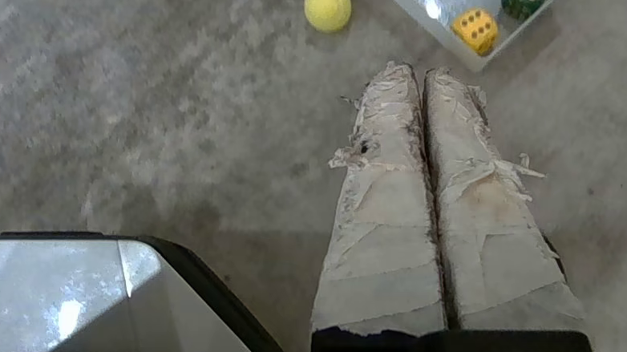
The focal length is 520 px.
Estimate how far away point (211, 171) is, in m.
0.70
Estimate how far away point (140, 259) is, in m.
0.42
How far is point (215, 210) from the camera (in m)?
0.68
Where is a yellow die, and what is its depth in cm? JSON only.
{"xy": [474, 24], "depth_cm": 68.2}
